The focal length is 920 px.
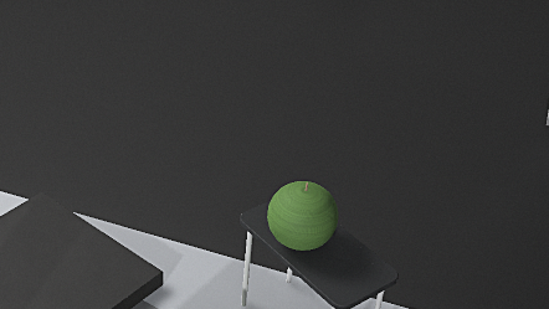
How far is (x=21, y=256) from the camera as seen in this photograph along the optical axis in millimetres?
1205

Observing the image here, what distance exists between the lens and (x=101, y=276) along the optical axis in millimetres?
1188

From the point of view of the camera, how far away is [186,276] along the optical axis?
1241 millimetres

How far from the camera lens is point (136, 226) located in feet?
8.120
